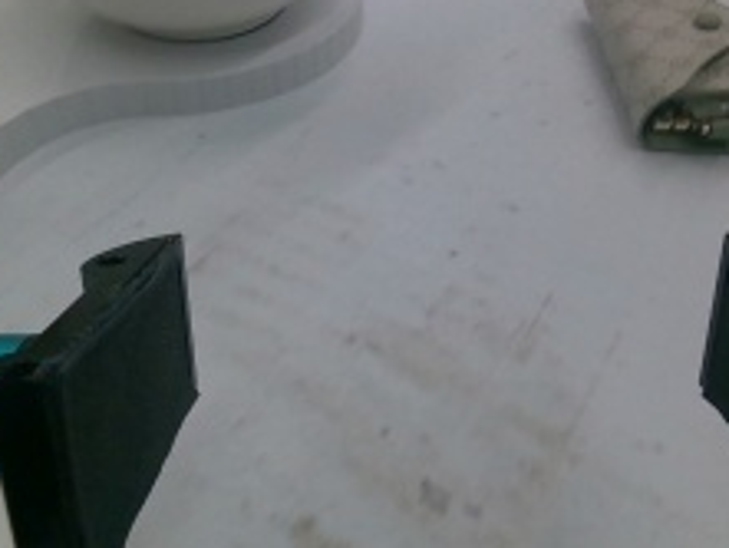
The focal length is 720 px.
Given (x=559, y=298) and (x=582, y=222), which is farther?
(x=582, y=222)

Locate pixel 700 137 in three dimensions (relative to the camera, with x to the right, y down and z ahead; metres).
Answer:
(0.128, -0.052, 0.268)

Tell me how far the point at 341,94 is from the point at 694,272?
15.2cm

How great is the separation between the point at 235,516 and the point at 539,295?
11.1 cm

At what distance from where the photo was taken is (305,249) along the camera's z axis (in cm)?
23.1

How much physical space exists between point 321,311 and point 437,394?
0.043 meters

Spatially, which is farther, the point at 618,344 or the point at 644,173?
the point at 644,173

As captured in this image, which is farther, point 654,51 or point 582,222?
point 654,51

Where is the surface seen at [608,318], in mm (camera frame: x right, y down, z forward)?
(74, 14, 216)

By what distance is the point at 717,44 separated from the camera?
272 millimetres

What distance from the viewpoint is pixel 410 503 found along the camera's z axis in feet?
0.567

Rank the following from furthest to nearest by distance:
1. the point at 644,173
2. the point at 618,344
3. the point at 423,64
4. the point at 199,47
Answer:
1. the point at 423,64
2. the point at 199,47
3. the point at 644,173
4. the point at 618,344

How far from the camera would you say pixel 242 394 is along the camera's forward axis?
192 mm

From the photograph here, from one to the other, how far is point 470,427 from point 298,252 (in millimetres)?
80

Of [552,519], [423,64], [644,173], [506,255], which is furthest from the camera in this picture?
[423,64]

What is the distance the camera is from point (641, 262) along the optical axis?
233 millimetres

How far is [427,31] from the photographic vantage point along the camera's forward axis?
334 millimetres

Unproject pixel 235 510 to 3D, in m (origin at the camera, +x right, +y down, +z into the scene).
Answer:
(-0.030, 0.056, 0.170)

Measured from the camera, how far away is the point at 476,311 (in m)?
0.215

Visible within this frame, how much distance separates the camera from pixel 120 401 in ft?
0.272

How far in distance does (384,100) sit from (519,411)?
0.494 feet

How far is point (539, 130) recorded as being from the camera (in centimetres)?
28.3

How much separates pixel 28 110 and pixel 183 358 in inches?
7.53
